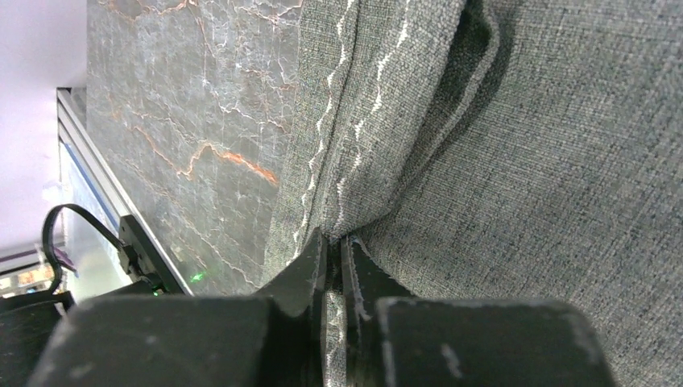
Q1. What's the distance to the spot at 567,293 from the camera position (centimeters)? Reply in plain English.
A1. It's 11.6 centimeters away.

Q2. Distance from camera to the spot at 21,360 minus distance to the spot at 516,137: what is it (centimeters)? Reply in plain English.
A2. About 11.4 centimeters.

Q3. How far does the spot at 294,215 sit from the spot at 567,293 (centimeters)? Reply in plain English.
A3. Estimated: 12.9 centimeters.

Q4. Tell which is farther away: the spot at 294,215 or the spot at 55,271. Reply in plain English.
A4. It would be the spot at 55,271.

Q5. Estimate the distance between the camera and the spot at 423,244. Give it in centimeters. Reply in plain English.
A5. 14.3 centimeters.

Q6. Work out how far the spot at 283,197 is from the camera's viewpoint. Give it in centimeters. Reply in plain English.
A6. 19.7 centimeters or so.

